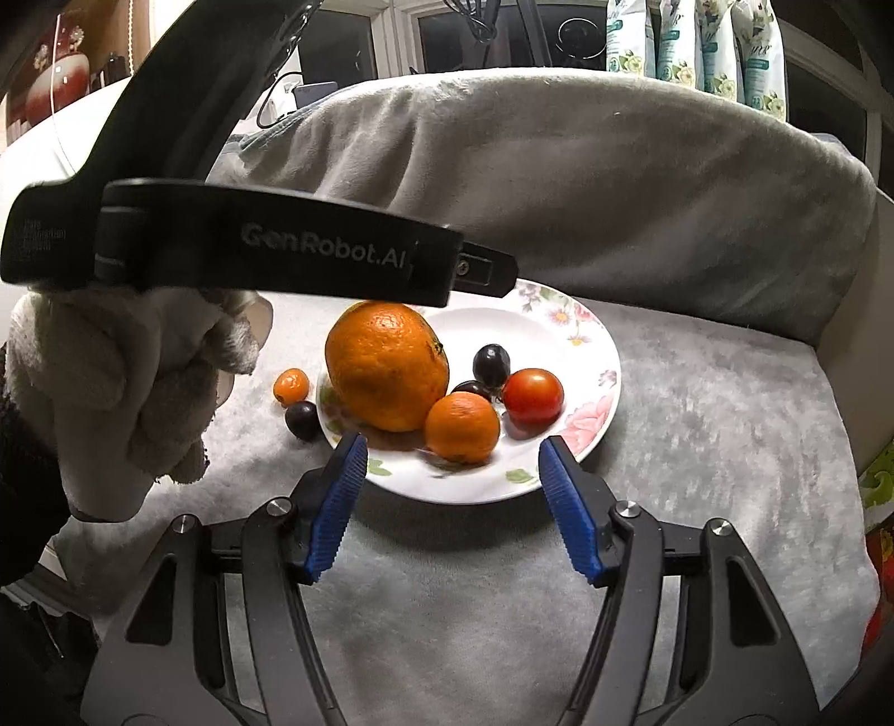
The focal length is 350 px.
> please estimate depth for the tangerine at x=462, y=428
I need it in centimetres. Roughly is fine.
I'd estimate 15 cm.
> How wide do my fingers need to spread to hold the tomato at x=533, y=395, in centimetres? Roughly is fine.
About 3 cm.
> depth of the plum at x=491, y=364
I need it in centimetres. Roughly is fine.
Around 20 cm.
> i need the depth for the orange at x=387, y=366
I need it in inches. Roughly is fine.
About 6 in.
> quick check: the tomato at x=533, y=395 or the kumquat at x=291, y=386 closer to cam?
The tomato is closer.
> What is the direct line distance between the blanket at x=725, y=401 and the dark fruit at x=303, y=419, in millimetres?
278 mm
